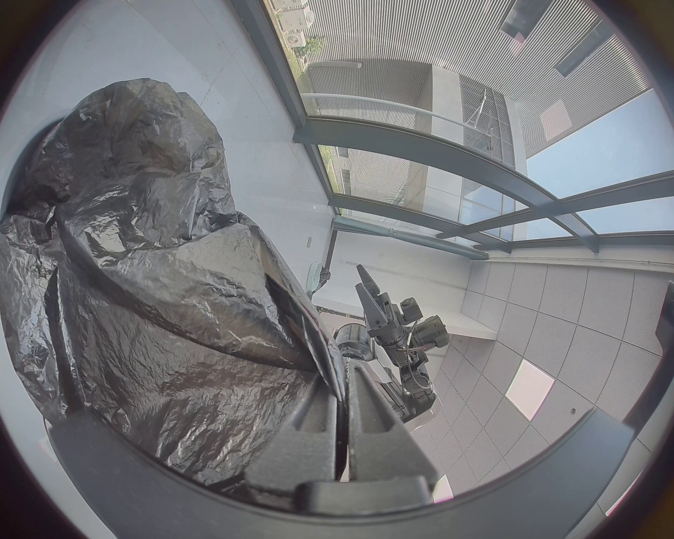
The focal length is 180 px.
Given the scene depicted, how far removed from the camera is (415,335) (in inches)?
13.22

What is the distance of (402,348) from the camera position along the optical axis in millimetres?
330

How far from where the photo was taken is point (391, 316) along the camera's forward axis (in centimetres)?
31.2

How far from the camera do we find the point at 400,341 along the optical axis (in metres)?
0.33
